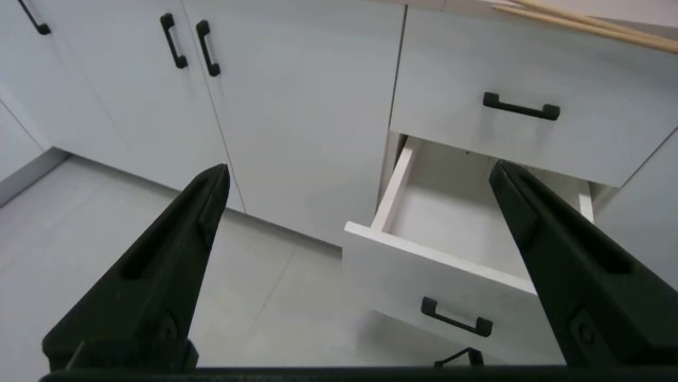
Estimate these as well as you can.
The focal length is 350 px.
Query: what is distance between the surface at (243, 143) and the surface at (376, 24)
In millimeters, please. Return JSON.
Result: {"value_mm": 418}
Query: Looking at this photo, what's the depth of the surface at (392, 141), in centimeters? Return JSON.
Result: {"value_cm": 63.8}
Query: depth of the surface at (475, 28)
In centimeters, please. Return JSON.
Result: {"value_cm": 45.3}
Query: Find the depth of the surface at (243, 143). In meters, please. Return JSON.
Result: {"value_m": 0.785}
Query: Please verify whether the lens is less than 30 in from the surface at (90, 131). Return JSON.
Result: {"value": false}
